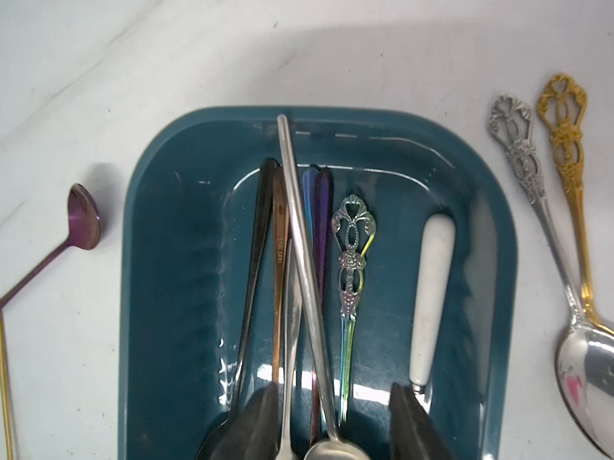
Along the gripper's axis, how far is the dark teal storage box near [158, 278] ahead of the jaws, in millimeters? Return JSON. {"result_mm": 74}
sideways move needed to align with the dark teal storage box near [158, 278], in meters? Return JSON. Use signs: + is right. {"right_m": -0.09}
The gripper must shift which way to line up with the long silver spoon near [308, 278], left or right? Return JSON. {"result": "left"}
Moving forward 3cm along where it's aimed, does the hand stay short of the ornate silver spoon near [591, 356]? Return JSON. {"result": true}
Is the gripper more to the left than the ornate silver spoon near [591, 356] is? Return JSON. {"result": true}
